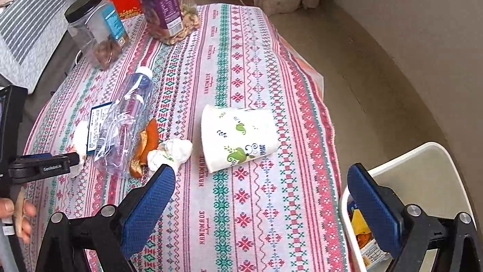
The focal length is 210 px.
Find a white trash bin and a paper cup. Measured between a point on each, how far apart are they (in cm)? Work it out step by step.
White trash bin: pixel (418, 186), depth ≈ 31.1 cm
Paper cup: pixel (238, 136), depth ≈ 22.8 cm
Difference in the image plane ≈ 35.2 cm
Depth difference = 31.1 - 22.8 = 8.3 cm
Total distance = √(difference in the image plane² + depth difference²) = √(35.2² + 8.3²) = 36.2 cm
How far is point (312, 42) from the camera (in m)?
0.827
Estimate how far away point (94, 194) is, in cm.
22.0
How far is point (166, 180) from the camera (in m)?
0.098
